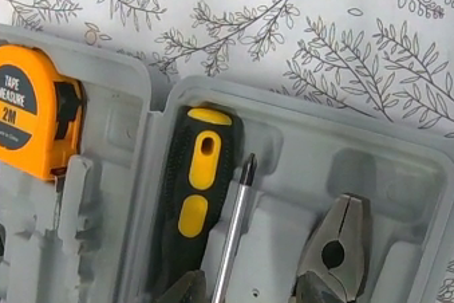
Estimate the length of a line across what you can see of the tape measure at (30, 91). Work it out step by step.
Physical size ≈ 5.7 cm
Opposite edges: (16, 167), (39, 50)
Size in pixels = √((39 - 16)² + (167 - 50)²) = 119 px
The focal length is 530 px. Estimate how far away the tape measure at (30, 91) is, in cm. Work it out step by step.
Depth = focal length × physical size / size in pixels = 530 × 5.7 / 119 = 25.4 cm
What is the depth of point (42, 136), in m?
0.24
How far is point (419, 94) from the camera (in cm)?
18.5
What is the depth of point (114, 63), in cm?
22.7
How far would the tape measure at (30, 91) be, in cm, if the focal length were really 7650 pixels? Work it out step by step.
Depth = focal length × physical size / size in pixels = 7650 × 5.7 / 119 = 366.4 cm
